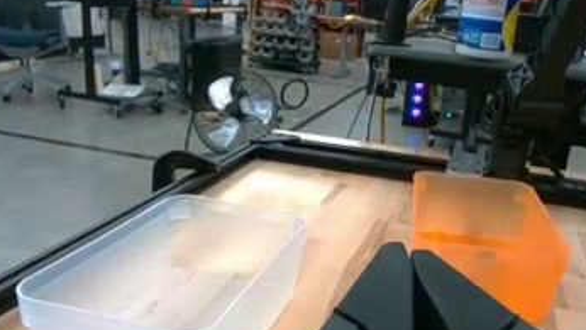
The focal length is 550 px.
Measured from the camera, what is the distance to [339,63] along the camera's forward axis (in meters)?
5.01

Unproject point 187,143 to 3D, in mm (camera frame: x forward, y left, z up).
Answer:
(3542, 645, 135)

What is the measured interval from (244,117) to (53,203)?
4.053 feet

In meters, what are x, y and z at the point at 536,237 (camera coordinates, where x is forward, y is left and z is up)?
(0.479, -0.223, -0.067)

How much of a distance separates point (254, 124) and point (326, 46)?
1832mm

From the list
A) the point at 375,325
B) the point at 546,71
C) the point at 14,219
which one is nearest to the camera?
the point at 375,325

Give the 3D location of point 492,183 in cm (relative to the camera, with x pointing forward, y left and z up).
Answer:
(56.6, -21.4, -2.0)

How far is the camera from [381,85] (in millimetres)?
1182

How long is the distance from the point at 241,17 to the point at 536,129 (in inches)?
164.43

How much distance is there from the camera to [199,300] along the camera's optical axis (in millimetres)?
455

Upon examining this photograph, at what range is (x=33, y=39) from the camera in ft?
13.58

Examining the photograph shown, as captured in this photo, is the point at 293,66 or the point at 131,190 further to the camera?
the point at 293,66

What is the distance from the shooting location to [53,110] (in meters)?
4.13

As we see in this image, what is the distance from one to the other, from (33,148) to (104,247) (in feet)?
10.49

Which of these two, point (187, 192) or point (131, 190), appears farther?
point (131, 190)

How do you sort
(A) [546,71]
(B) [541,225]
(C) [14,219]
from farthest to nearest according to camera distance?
(C) [14,219] > (A) [546,71] > (B) [541,225]

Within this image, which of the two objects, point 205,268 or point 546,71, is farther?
point 546,71

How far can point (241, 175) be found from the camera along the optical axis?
2.497ft

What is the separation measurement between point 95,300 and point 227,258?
0.13 metres

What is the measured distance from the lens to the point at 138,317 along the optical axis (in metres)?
0.43

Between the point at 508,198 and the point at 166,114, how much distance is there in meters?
3.79

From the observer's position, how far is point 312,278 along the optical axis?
50.2 cm

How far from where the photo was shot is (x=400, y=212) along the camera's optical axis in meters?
0.65
